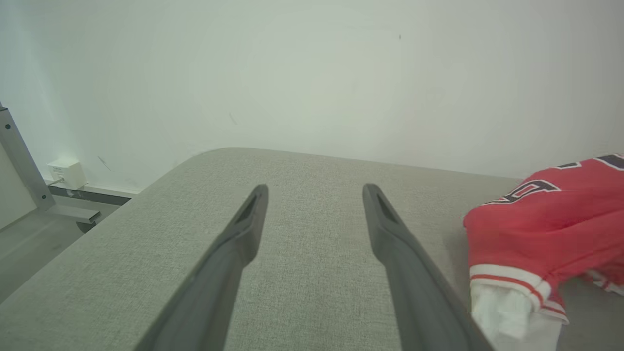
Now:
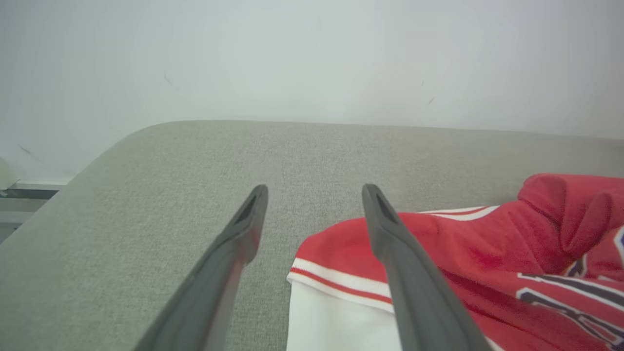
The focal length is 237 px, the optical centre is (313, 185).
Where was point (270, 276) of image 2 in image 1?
[310, 252]
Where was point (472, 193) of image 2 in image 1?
hidden
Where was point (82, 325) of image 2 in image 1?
[179, 267]
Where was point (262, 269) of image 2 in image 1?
[303, 247]
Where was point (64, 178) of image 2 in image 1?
[126, 186]
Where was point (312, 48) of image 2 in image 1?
[347, 100]
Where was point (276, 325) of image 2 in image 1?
[313, 282]
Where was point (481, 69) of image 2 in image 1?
[491, 125]
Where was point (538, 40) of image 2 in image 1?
[542, 103]
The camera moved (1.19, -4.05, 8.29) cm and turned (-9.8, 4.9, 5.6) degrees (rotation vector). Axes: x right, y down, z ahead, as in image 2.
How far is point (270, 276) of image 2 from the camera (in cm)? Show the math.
Same point in image 1: (310, 252)
Lens distortion: small
Corrected for the turn = (310, 252) rotated by (9.8, -4.9, -5.6) degrees = (295, 211)
Disparity in y = 211 - 276 = -65 px
Pixels from centre = 211 - 185 = 26 px
Depth = (focal length · move down - pixels from centre · move ahead) / disparity = (237 · (-4.05) - 26 · 8.29) / (-65) = (-959.85 - 215.54) / (-65) = -1175.39 / (-65) = 18.1 cm
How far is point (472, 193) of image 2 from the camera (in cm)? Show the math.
Same point in image 1: hidden, so can't triangulate
Depth by eye ≈ 25.5 cm
